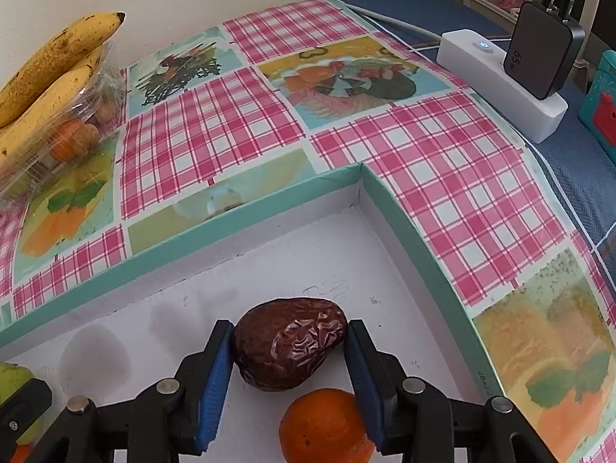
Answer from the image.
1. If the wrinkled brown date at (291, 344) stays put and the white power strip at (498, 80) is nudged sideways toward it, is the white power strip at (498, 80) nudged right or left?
left
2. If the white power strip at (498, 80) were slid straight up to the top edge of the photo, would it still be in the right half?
yes
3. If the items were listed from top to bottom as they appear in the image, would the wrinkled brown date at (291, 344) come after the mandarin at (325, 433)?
no
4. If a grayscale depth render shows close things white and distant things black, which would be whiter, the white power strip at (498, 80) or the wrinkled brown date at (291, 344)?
the wrinkled brown date
